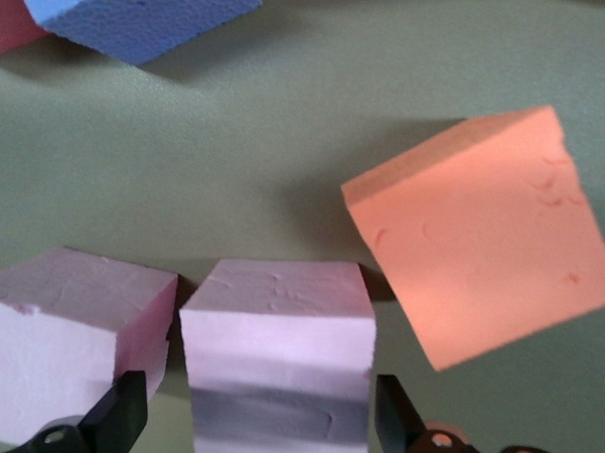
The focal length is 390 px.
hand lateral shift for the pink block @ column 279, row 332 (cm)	0.8 to the right
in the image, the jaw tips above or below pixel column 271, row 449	above
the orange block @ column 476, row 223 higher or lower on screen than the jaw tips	higher
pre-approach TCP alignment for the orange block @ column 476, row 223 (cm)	6.5 to the right and 7.3 up
